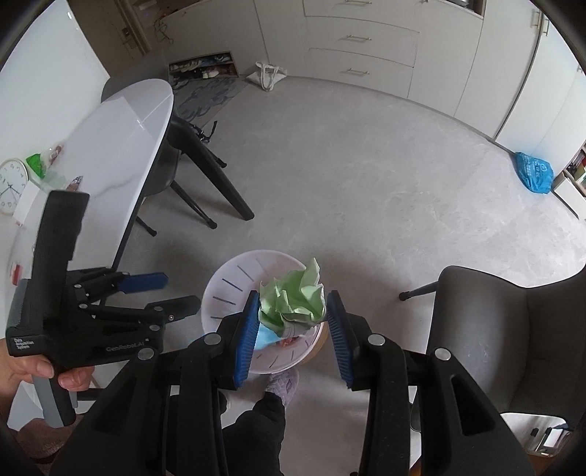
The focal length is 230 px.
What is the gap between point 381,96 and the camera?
1.396 m

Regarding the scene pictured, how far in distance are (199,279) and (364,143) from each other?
3.878 ft

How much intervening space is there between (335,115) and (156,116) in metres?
1.267

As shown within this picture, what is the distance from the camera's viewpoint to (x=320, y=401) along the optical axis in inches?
29.30

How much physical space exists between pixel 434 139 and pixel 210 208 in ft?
4.840

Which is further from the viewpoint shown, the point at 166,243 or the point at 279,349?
the point at 166,243

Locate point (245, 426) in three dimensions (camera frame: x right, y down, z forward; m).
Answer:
(-0.115, 0.450, 0.402)

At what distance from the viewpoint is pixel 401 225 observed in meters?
0.994

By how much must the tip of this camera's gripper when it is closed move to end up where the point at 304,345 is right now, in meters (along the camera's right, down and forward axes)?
(0.024, 0.192, 0.331)

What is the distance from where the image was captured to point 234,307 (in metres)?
0.543

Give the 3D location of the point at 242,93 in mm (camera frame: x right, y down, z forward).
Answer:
(-432, -1272, 1624)

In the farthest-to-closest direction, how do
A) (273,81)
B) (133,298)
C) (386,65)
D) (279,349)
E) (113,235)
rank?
(273,81) > (386,65) > (133,298) > (279,349) > (113,235)

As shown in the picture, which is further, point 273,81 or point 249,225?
point 273,81

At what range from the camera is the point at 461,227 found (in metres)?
0.944

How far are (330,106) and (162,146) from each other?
4.598 ft

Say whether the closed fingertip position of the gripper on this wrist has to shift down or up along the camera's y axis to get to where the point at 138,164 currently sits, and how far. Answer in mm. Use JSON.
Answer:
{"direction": "up", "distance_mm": 172}

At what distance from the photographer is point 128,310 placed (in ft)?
0.404

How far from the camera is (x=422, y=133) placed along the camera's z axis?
3.967 ft

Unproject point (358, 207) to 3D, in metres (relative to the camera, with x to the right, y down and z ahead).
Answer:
(0.320, -0.162, 1.059)

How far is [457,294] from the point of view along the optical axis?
44.4 cm

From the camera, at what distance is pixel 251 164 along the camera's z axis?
1.255 m

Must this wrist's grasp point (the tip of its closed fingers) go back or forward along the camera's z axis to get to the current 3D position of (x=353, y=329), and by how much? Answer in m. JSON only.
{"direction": "back", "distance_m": 0.046}

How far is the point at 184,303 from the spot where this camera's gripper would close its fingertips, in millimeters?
99

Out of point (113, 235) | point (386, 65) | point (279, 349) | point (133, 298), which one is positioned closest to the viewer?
point (113, 235)

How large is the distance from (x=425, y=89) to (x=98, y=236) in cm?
188.9

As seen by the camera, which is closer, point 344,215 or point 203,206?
point 344,215

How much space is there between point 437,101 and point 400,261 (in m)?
1.289
